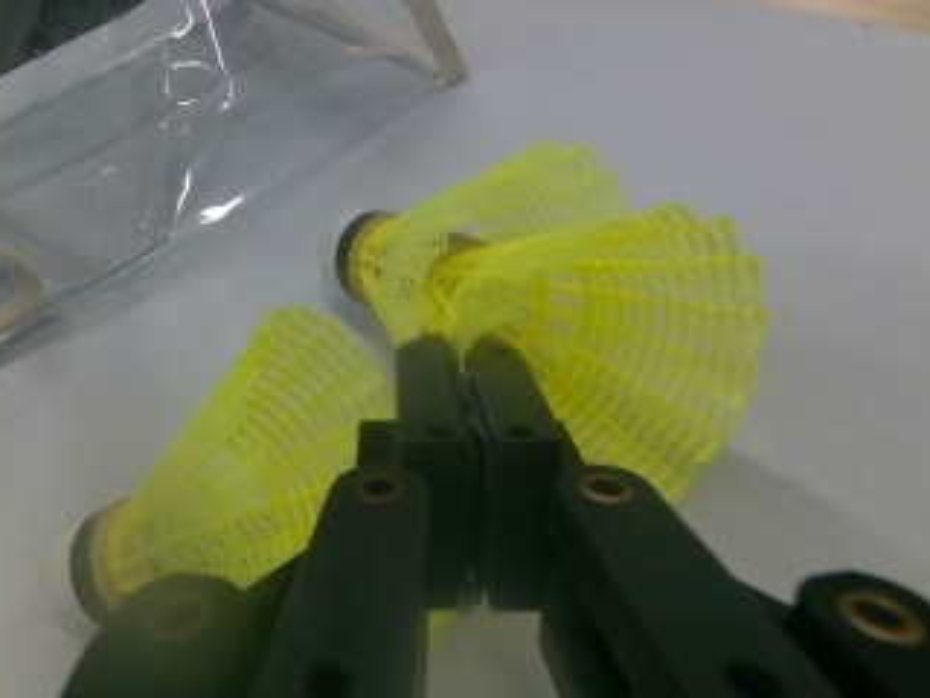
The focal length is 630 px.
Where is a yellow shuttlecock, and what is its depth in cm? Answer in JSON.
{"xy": [617, 292], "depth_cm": 12.6}
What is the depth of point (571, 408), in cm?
13.1
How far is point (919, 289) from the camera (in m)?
0.14
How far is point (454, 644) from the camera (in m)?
0.12
